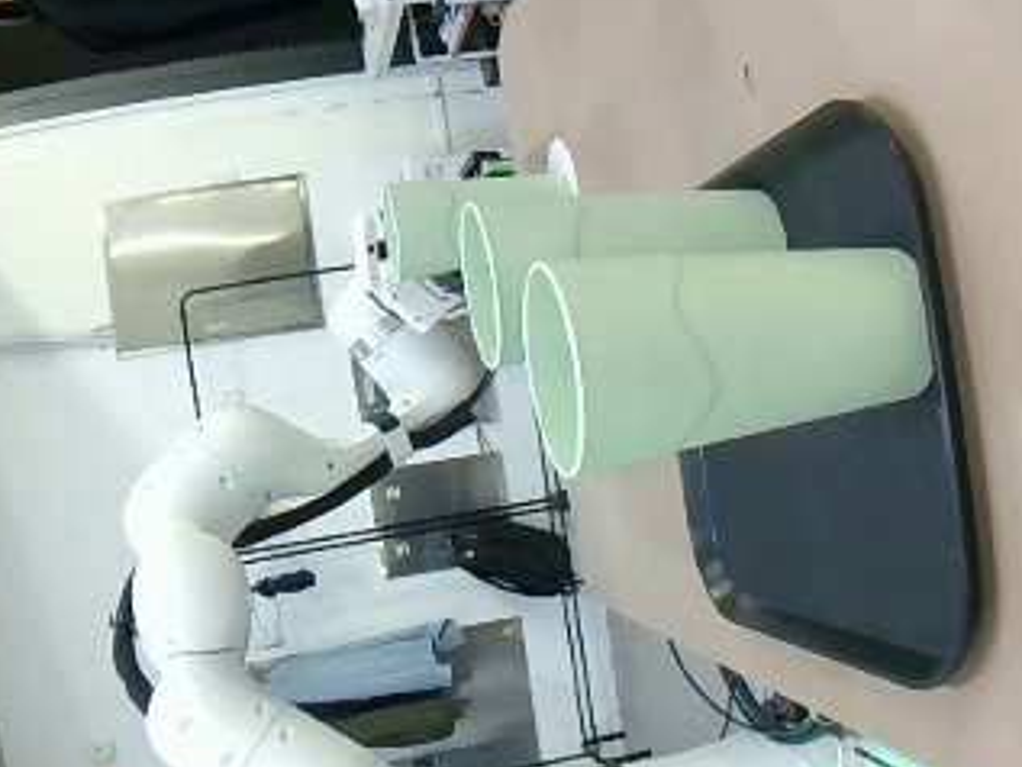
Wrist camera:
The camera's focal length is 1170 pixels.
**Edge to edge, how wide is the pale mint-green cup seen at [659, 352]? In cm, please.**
7.0cm

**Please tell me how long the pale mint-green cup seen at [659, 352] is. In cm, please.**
16.8cm

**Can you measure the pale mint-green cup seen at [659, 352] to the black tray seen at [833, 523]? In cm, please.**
20.7cm

